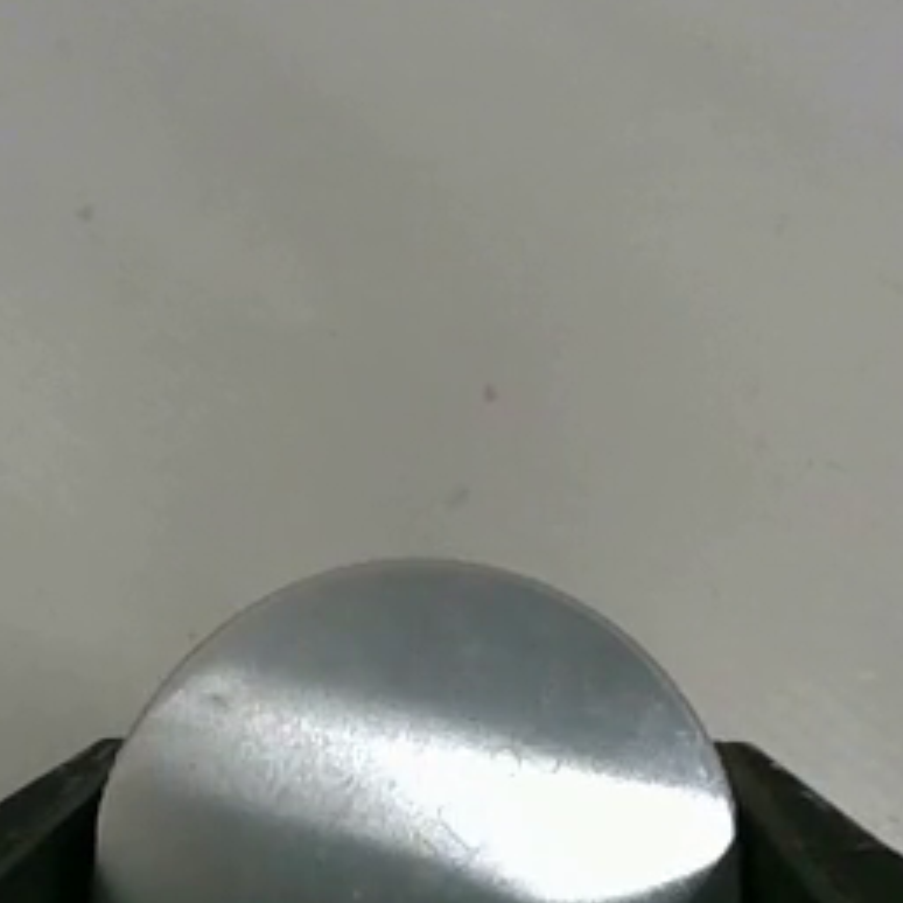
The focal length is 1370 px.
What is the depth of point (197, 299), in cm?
29.7
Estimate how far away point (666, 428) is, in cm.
29.6
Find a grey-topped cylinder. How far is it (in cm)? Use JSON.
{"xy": [418, 894], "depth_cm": 11.5}
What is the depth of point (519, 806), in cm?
11.8
